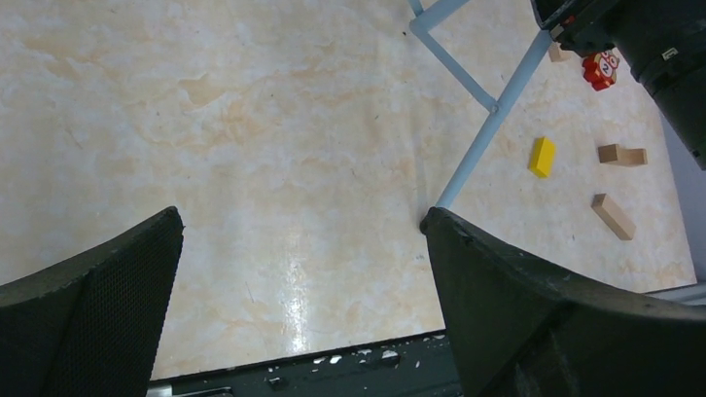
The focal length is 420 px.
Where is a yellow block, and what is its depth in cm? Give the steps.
Pixel: (542, 158)
Opposite edges: (537, 176), (547, 138)
Apparent size = √((547 - 537)² + (176 - 138)²) = 39 px
Physical size ≈ 5.4 cm
Distance = focal length × physical size / apparent size = 420 × 5.4 / 39 = 58.2 cm
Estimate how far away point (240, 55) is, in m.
0.41
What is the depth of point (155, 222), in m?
0.13
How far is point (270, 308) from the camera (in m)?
0.38
